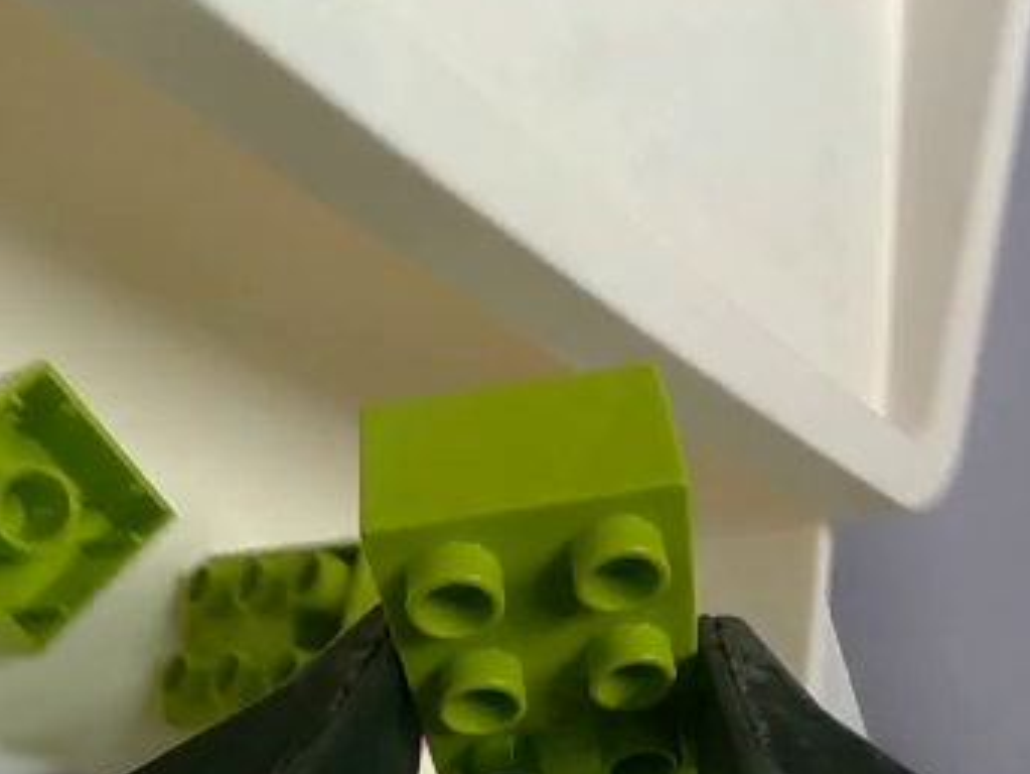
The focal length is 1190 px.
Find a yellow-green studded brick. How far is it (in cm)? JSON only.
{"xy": [536, 572], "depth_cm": 11.9}
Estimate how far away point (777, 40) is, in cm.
25.1
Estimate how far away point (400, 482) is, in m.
0.117
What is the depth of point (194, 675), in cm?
20.4
